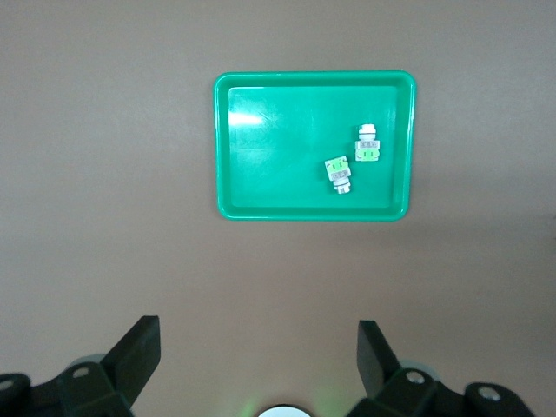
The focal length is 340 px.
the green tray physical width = 13.2 in
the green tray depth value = 23.4 in
